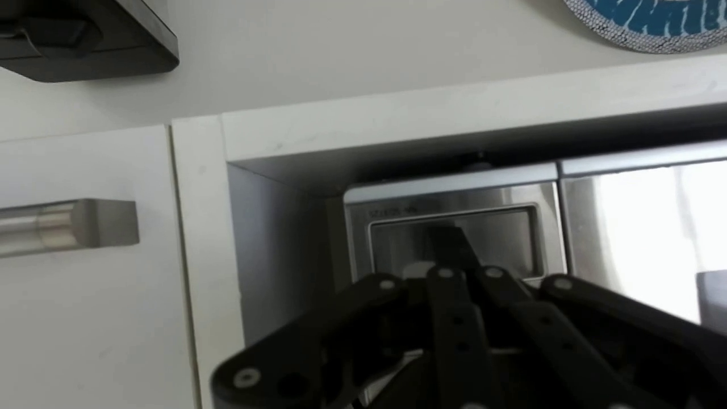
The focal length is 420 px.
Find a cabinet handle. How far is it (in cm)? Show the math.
Location: (84, 223)
Endpoints: (65, 202), (69, 249)
Apparent size = √((69 − 65)² + (249 − 202)²) = 47 px
True size ≈ 1.5 cm
Distance from the camera = focal length × true size ÷ apparent size = 420 × 1.5 ÷ 47 = 13.4 cm
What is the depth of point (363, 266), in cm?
16.8
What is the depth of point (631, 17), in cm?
50.8
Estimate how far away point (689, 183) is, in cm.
16.4
